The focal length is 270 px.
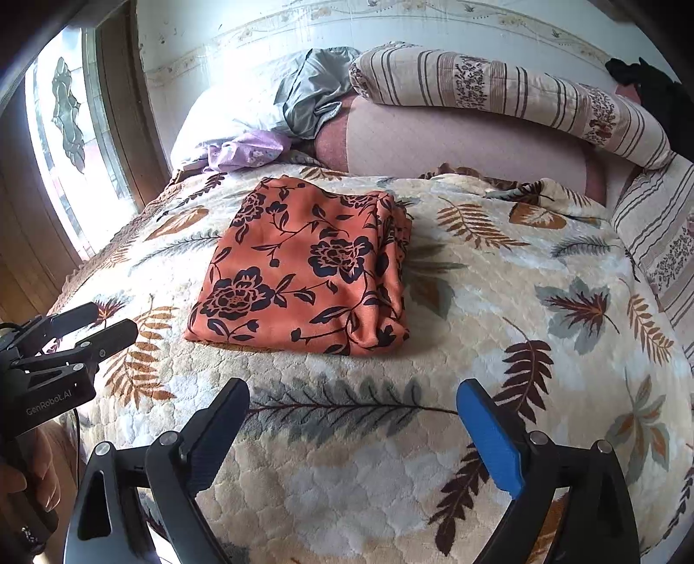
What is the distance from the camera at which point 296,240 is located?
0.297 meters

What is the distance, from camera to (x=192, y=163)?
61.1 centimetres

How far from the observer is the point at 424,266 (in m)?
0.340

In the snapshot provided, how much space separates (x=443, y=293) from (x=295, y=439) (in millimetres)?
227

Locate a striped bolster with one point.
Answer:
[512,91]

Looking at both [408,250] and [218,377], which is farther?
[408,250]

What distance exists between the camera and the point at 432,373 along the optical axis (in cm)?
23.0

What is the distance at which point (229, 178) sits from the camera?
596 mm

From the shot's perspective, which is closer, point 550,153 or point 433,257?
point 433,257

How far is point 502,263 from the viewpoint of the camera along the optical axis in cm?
33.4

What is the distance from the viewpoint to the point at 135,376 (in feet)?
0.749

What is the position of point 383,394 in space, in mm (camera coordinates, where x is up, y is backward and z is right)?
(-74, -219, 29)

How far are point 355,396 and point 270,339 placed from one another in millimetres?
90

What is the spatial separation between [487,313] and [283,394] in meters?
0.234

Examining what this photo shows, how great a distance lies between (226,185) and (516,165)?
0.720 m

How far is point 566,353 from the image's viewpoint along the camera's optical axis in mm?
229

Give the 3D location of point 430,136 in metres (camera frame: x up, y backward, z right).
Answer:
(0.395, -0.504, 0.187)

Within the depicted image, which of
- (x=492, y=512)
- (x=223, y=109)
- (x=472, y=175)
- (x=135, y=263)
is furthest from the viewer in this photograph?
(x=223, y=109)
